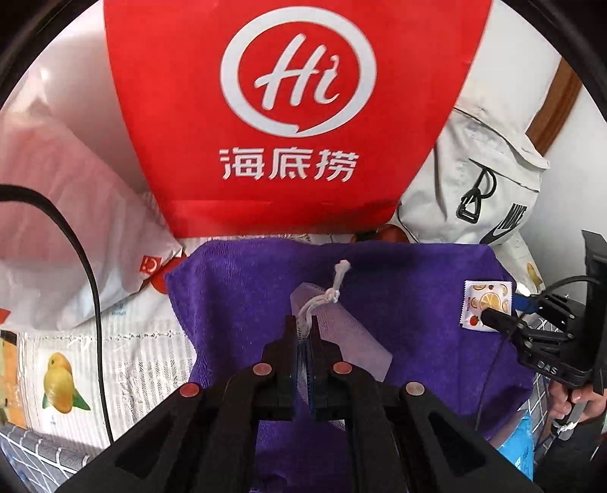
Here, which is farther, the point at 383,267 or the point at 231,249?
the point at 383,267

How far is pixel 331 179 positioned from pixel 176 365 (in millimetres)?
191

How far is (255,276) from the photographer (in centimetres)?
17.7

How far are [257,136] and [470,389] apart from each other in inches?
11.64

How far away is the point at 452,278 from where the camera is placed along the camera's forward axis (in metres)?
0.225

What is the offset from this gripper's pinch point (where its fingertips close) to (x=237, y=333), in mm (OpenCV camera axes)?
(-47, 18, 36)

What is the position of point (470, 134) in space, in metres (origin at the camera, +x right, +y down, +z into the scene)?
(0.167, -0.127, 0.156)

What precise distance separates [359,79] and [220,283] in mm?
165

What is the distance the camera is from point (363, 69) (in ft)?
0.301

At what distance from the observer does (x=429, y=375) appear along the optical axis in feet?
0.572

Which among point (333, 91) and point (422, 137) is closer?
point (333, 91)

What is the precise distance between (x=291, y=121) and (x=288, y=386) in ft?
0.449

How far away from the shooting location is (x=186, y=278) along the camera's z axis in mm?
169

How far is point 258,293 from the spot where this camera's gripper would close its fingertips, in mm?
59

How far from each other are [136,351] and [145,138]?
168 mm

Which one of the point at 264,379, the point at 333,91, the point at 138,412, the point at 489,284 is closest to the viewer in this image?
the point at 264,379

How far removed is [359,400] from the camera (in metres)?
0.061

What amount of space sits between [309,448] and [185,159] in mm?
225

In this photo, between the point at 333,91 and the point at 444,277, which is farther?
the point at 444,277

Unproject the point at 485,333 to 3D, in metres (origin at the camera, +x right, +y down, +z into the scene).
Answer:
(0.219, 0.082, 0.201)

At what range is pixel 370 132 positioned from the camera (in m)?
0.132

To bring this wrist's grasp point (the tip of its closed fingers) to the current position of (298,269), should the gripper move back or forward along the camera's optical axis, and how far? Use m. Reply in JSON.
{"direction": "forward", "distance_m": 0.054}

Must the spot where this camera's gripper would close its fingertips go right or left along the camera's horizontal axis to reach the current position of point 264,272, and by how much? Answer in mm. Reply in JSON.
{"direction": "left", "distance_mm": 26}

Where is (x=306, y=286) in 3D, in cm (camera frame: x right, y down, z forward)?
(0.5, 1.8, 18.5)

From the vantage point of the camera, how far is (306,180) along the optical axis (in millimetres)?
166

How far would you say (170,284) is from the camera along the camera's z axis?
18.0 centimetres

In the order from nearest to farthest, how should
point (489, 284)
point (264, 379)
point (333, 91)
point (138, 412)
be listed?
point (264, 379) < point (333, 91) < point (138, 412) < point (489, 284)
